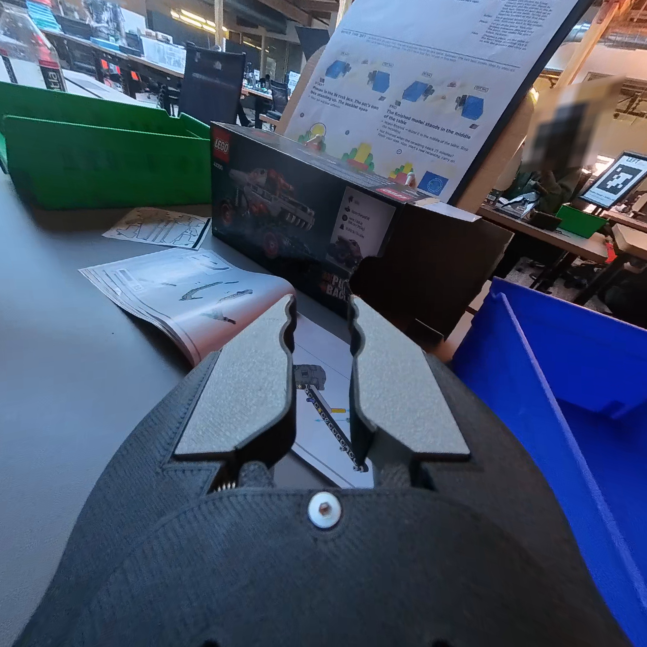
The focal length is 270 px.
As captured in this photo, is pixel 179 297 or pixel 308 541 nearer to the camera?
pixel 308 541

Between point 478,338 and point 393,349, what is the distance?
207 mm

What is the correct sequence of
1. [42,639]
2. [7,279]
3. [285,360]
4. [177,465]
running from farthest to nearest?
[7,279], [285,360], [177,465], [42,639]

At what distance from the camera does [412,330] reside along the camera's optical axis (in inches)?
13.55

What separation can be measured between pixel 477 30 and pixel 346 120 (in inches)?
7.30

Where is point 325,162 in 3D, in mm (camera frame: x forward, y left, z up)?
(292, -2, 173)

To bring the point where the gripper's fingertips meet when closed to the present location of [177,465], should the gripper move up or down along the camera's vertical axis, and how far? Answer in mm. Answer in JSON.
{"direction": "down", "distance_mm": 46}

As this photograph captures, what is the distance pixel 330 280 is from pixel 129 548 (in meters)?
0.283

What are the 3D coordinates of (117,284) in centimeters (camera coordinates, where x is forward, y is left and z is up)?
(27.8, 21.2, 4.0)

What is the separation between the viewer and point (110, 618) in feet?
0.125

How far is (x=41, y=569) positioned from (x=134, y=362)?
4.92 inches

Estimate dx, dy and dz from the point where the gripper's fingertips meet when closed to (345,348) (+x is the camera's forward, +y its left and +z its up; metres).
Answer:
(0.134, -0.024, -0.040)

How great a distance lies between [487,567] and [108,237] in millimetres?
443

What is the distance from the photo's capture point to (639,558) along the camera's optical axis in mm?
191

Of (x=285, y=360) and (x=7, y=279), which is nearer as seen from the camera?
(x=285, y=360)

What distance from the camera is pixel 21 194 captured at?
367 mm

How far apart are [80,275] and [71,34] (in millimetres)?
6162

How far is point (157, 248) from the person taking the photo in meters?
0.349

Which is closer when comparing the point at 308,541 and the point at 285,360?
the point at 308,541

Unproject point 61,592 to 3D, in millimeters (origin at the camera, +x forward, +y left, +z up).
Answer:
(43, 42, -43)

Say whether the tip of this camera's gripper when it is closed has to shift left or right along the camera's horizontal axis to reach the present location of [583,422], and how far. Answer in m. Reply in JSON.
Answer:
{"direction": "right", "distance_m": 0.273}

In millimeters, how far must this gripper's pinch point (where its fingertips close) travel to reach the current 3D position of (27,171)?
413

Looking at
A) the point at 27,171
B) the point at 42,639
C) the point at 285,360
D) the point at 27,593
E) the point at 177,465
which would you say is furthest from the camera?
the point at 27,171

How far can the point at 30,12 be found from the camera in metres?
3.493

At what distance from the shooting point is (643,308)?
1.515 meters

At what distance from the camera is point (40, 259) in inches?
11.07

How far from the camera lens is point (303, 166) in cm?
27.5
